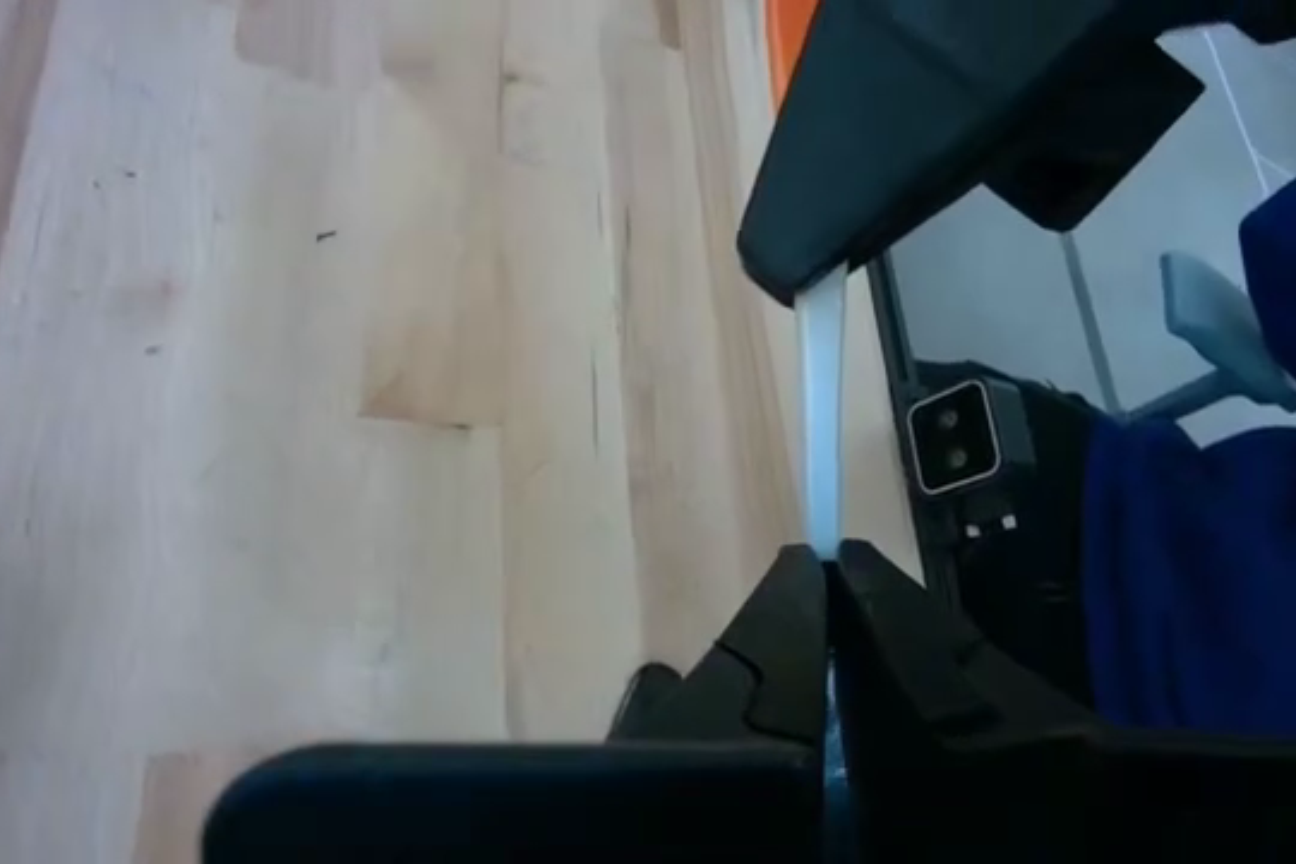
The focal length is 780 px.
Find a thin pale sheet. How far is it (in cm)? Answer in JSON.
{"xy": [822, 411], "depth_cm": 10.3}
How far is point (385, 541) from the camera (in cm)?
23.1
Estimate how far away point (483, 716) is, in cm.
23.0
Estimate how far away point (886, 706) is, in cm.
7.1
